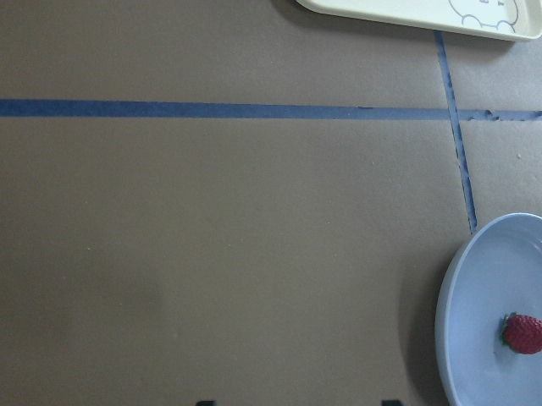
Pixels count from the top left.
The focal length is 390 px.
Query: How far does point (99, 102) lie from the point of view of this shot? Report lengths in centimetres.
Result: 22.9
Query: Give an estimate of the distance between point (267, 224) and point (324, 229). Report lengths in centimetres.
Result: 4.5
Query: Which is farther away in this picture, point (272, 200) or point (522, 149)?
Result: point (522, 149)
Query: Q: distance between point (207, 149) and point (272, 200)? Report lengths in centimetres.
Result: 5.5
